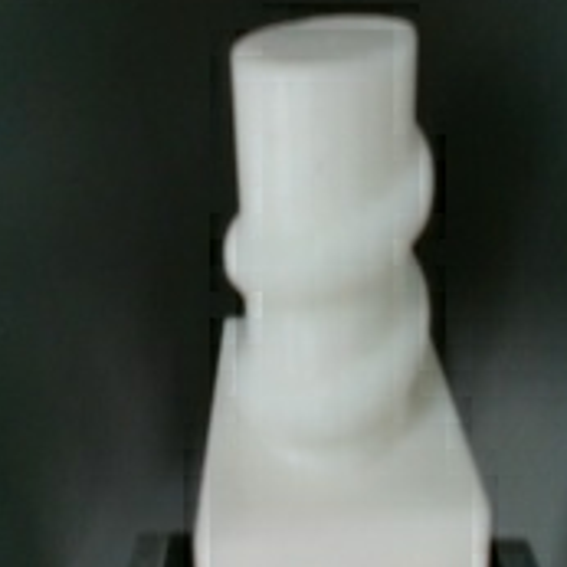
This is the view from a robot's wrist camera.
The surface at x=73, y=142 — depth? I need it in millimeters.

81 mm

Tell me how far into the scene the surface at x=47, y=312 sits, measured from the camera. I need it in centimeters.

8.6 cm

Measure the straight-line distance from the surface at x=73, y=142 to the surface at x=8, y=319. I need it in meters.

0.021 m

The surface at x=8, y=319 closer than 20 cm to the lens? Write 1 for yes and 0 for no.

1

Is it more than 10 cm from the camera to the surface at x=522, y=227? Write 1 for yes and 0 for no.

0

